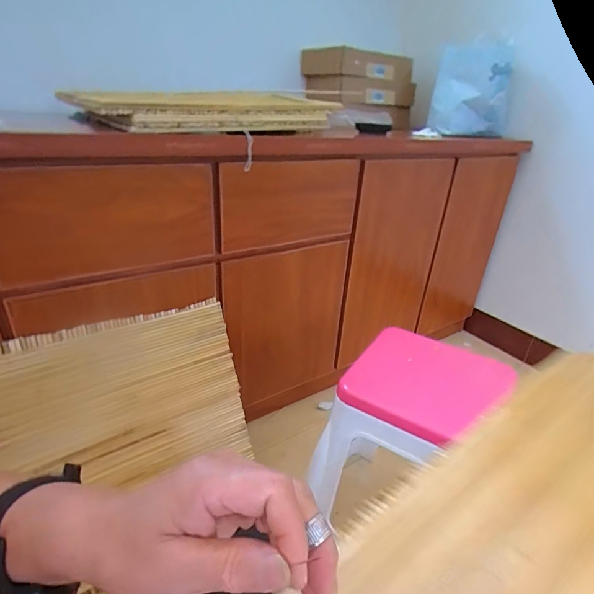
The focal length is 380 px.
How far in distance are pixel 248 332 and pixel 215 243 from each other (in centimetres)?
28.5

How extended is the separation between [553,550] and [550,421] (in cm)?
15.2

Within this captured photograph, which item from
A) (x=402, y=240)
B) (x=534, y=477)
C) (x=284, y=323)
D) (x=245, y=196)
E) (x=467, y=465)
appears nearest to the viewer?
(x=534, y=477)

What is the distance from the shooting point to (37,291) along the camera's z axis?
25.24 inches

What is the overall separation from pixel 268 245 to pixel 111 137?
0.39 meters

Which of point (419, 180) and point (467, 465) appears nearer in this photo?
point (467, 465)

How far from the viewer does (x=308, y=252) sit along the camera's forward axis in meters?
0.96

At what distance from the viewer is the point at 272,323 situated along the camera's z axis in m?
1.01

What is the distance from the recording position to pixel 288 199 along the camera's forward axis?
87.4 cm

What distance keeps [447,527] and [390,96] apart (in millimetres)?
1581

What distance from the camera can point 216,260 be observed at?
83.2 centimetres

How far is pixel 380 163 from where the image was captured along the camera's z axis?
1.01 meters

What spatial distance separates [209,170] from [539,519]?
2.311 ft

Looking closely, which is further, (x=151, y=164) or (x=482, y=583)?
(x=151, y=164)

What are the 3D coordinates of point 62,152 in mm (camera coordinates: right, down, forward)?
(-362, -224, 581)

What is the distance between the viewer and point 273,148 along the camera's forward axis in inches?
31.25

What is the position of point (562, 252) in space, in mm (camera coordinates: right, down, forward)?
(1263, -211, 1791)

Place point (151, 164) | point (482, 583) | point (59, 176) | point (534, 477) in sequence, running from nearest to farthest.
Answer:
point (482, 583), point (534, 477), point (59, 176), point (151, 164)

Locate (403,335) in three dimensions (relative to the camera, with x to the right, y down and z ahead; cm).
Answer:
(22.1, 7.9, 78.1)

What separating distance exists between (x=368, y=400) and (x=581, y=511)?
0.38m

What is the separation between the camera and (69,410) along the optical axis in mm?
686

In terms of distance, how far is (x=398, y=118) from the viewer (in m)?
1.41

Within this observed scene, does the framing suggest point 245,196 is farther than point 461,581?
Yes
